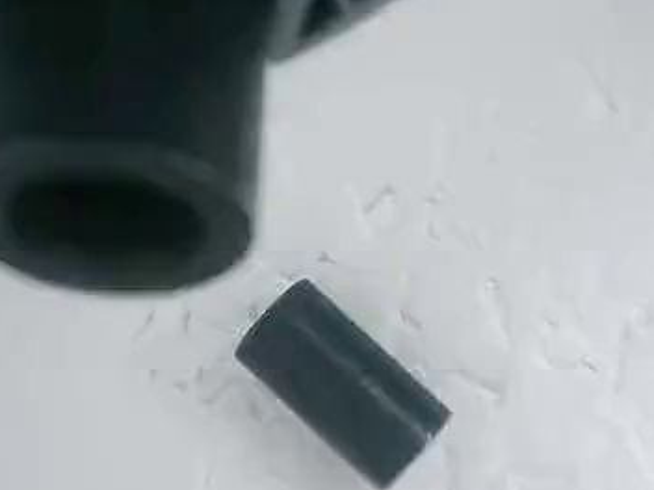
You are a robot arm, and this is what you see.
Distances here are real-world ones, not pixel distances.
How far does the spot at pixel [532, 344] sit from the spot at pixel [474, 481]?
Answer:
5.2cm
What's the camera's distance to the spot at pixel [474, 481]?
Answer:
29.8cm
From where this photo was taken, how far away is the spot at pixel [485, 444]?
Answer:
29.7cm
